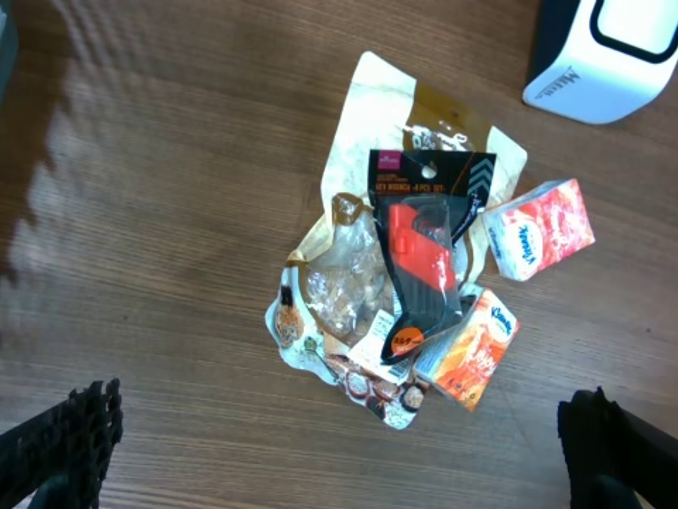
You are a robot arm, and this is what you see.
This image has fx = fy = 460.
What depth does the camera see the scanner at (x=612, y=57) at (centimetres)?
31.0
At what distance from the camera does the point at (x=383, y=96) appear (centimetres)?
30.4
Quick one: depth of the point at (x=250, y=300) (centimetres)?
30.9
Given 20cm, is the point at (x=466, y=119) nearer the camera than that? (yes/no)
No.
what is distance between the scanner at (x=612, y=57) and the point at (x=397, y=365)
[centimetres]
25.5
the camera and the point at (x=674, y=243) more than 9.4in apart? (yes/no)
Yes.
